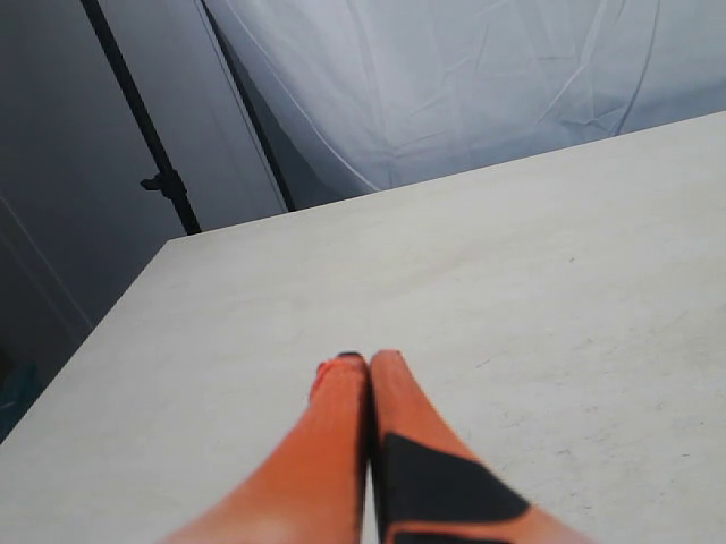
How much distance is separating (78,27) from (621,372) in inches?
43.23

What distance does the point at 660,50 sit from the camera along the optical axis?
70.9 centimetres

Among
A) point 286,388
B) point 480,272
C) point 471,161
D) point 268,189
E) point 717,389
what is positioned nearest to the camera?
point 717,389

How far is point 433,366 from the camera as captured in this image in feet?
1.359

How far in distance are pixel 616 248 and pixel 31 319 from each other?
1.477m

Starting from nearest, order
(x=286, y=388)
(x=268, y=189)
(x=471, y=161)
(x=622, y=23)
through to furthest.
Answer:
(x=286, y=388) < (x=622, y=23) < (x=471, y=161) < (x=268, y=189)

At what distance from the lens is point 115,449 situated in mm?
437

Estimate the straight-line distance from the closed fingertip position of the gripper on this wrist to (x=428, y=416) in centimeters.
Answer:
3.3

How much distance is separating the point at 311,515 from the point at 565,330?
15.02 inches

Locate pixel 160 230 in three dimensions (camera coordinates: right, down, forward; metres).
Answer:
(-0.457, -0.037, 1.278)

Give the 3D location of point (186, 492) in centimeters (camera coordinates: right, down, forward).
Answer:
(-11.7, 16.5, 37.8)

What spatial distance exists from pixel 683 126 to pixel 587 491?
510 mm

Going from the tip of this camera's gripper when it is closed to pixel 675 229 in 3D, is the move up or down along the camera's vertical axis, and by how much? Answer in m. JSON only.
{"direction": "up", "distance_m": 0.047}

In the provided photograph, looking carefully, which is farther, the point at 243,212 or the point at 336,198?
the point at 243,212

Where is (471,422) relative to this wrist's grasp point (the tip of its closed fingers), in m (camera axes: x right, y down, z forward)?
(0.070, 0.082, 0.243)

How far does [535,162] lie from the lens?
0.686 m

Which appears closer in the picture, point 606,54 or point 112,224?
point 606,54

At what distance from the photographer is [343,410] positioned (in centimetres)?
9.0

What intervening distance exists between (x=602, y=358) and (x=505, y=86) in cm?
47.7

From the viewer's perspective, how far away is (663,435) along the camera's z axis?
31.8 cm

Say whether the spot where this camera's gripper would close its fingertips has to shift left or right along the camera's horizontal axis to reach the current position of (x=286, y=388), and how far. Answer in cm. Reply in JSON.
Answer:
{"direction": "left", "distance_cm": 6.0}

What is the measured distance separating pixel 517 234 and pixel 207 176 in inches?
30.96

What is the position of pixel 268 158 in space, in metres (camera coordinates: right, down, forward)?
(-0.157, -0.150, 0.944)

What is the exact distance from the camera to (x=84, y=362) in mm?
568

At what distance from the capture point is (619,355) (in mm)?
376

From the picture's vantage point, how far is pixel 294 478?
0.236 feet

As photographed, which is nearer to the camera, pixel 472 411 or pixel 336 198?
pixel 472 411
